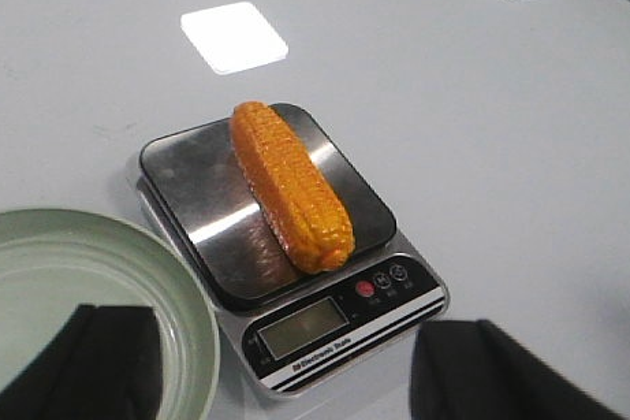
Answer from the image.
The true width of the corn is 0.042 m.
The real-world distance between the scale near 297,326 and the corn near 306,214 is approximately 0.068 m.
